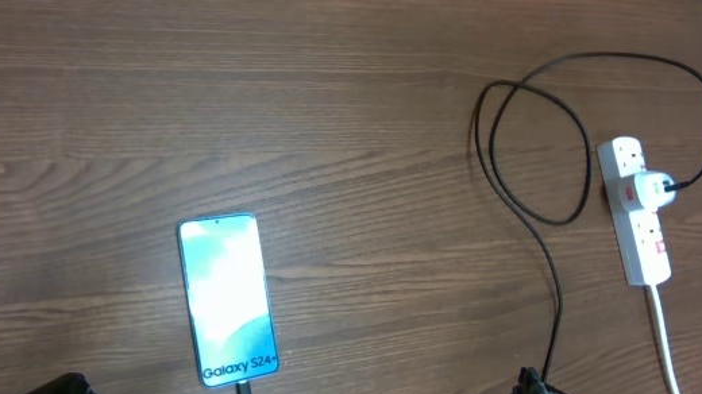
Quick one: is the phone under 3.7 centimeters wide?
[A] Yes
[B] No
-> B
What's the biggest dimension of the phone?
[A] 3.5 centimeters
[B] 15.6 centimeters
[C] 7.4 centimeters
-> B
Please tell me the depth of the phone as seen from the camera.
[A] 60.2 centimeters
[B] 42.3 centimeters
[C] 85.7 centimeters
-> B
